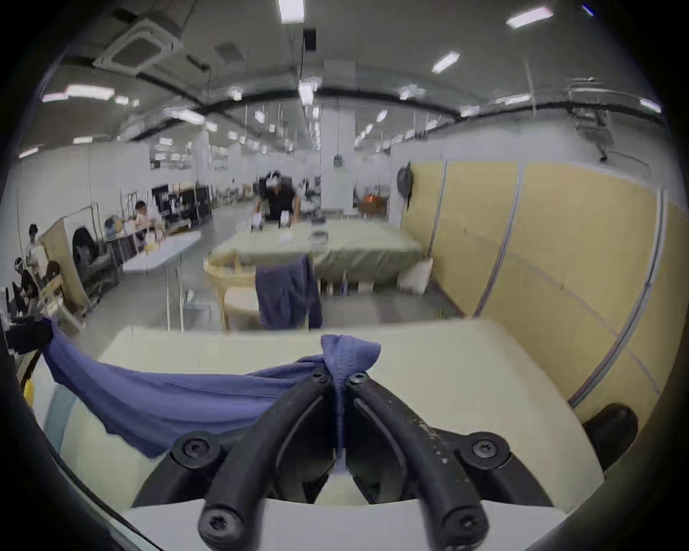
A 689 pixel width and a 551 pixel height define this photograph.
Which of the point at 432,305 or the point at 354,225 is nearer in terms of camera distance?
the point at 432,305

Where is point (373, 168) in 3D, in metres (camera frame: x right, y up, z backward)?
(0.919, 3.522, -6.001)

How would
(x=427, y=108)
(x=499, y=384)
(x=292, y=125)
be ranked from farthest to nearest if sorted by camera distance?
(x=292, y=125), (x=427, y=108), (x=499, y=384)

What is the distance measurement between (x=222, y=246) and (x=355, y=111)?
5.922 meters

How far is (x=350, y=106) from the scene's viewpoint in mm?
4758

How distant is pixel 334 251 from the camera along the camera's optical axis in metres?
1.681

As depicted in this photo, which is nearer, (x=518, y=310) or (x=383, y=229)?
(x=518, y=310)

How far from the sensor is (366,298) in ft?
6.202

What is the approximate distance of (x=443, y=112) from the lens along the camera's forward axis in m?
4.436

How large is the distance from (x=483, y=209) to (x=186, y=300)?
2.851m

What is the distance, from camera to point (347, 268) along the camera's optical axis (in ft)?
5.769

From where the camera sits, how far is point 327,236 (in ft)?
6.122

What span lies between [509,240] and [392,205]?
251.5 cm

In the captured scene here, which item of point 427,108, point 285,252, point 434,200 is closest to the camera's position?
point 285,252

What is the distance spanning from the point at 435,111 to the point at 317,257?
6.339 m

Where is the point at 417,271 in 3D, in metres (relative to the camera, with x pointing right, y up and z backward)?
(0.693, 0.042, -1.863)

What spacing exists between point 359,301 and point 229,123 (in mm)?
7900

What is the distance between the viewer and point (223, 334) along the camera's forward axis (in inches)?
29.30

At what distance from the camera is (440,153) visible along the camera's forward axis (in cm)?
235.5

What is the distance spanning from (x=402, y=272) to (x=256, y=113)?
775.6 cm

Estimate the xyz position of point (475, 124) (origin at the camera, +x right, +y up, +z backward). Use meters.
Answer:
(4.488, 5.213, -4.740)

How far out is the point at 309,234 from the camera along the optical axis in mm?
2075

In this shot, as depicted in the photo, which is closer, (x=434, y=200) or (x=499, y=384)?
(x=499, y=384)
